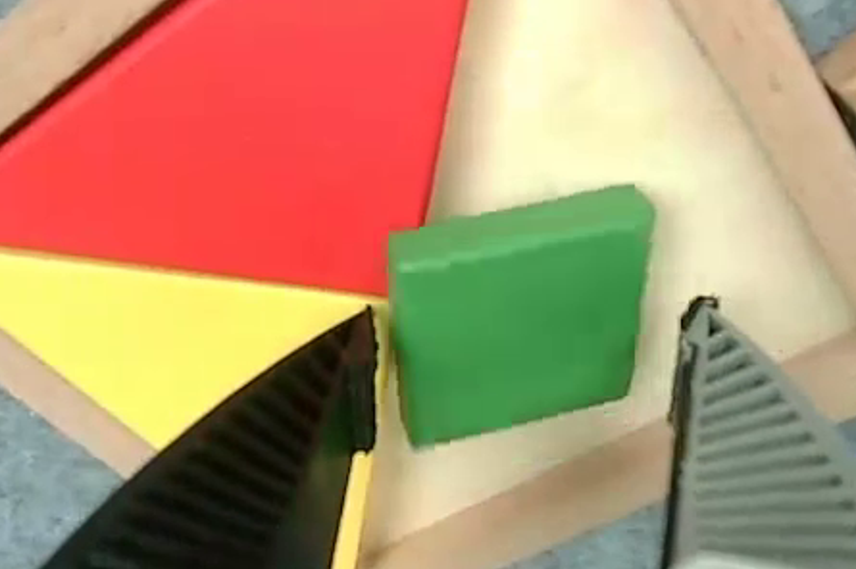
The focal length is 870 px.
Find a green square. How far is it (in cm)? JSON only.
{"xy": [520, 312], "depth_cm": 11.9}
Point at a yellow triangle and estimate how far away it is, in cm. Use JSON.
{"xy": [151, 325], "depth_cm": 12.8}
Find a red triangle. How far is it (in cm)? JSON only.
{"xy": [285, 77], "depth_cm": 10.5}
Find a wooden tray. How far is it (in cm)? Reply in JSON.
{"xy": [710, 0], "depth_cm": 10.1}
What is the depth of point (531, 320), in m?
0.120
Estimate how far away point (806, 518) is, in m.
0.083
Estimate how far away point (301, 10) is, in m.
0.100
